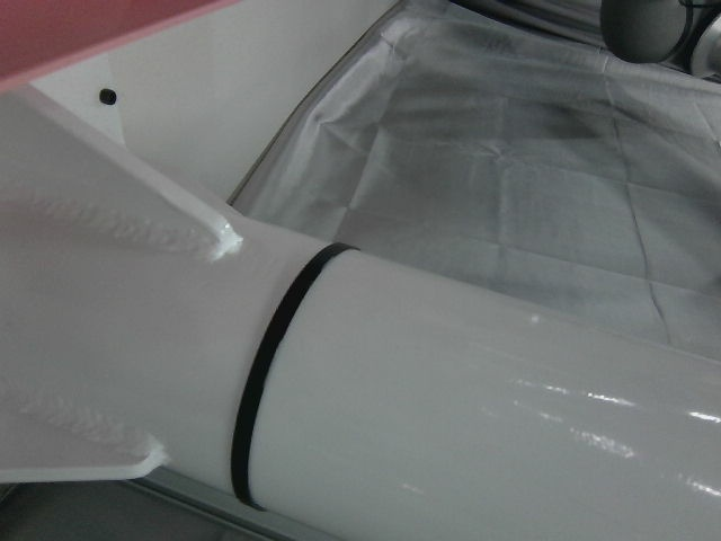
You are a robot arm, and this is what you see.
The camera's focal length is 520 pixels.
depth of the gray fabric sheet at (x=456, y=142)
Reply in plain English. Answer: It's 77.4 centimeters away.
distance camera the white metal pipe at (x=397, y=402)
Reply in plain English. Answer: About 18.7 centimeters.
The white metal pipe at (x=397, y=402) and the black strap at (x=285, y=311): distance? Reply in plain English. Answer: About 5.3 centimeters apart.
